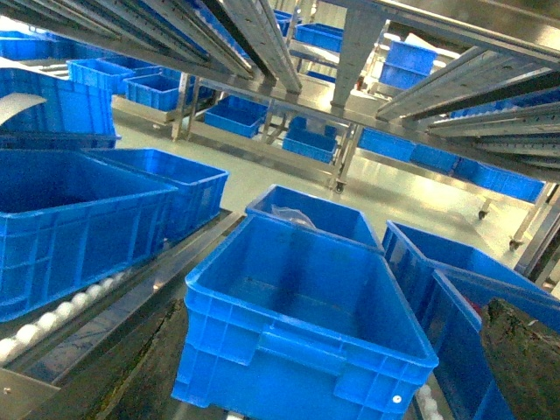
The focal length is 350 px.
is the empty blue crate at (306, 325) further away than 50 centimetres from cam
No.

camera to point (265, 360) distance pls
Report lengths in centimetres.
I'd estimate 41.1 centimetres.

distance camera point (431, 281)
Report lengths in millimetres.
Point (431, 281) sits about 802 millimetres away.

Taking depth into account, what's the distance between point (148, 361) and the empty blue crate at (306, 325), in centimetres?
They're about 33.7 centimetres apart.

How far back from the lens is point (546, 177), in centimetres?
About 104.2 centimetres from the camera.

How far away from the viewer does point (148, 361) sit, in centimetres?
That's 7.9 centimetres.

